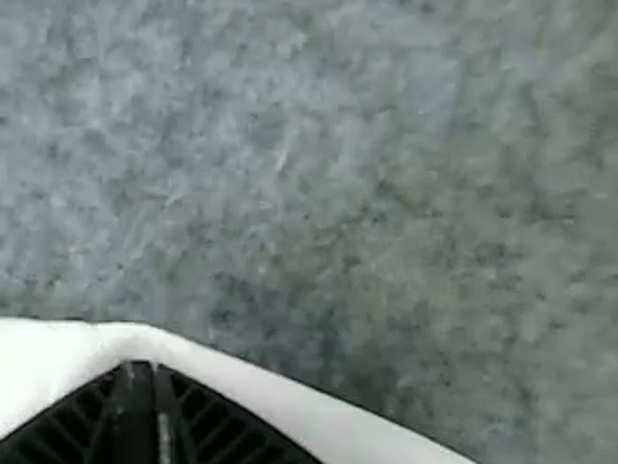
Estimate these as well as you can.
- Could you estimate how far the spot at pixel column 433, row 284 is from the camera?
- I'd say 5.0 in.
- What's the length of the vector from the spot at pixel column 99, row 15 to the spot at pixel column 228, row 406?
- Roughly 2.2 in in a straight line.
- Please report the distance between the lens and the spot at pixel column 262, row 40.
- About 4.4 in.
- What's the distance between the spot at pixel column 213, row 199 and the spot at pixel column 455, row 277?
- It comes to 1.5 in.
